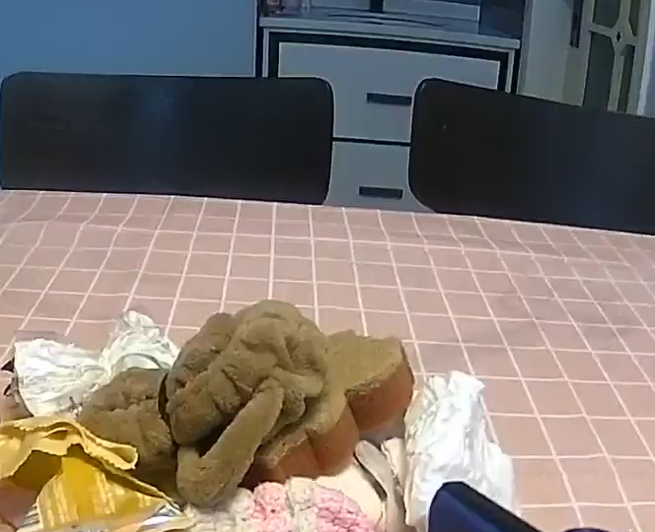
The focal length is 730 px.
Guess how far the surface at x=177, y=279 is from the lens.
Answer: About 64.3 centimeters
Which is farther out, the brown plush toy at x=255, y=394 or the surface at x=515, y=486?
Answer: The surface at x=515, y=486
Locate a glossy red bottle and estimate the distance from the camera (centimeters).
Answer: Glossy red bottle not visible
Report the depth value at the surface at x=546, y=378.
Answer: About 55.1 centimeters
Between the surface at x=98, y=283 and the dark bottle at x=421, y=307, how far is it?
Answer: No dark bottle in this image
